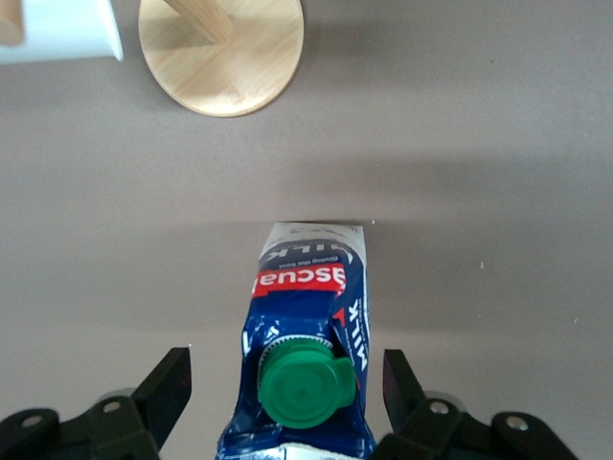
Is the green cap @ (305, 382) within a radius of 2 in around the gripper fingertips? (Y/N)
Y.
